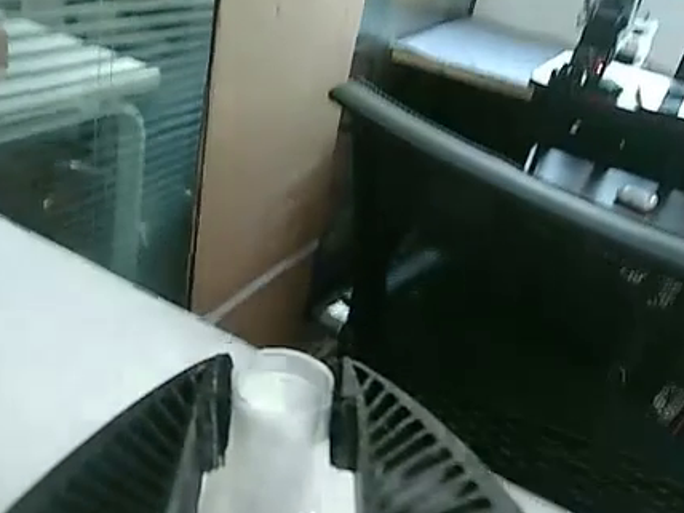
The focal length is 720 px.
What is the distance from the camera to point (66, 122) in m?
0.907

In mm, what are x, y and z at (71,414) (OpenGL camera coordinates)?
(-175, -103, -457)

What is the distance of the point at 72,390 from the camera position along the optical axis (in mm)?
476

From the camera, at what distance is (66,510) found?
90mm

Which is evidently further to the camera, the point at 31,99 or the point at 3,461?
the point at 31,99

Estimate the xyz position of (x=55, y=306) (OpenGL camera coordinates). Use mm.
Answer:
(-225, -39, -552)

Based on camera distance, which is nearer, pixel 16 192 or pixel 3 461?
pixel 3 461

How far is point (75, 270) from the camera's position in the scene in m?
0.599

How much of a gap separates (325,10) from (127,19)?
33.6cm

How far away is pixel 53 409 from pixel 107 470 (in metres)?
0.398

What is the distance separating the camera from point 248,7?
966 millimetres

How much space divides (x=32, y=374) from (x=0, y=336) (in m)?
0.051

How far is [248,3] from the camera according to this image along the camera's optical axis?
962 mm

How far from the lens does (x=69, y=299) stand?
0.562m

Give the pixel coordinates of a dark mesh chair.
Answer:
(526, 299)

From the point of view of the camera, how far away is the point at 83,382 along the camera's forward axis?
484 millimetres

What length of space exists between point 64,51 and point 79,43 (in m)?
0.026
